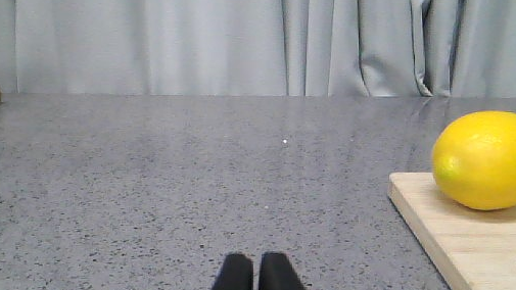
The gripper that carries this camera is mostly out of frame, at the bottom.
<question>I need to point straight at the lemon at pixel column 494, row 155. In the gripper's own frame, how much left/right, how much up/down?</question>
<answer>14.6 centimetres to the right, 4.1 centimetres down.</answer>
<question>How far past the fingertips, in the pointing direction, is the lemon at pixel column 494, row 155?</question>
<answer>18.5 centimetres.</answer>
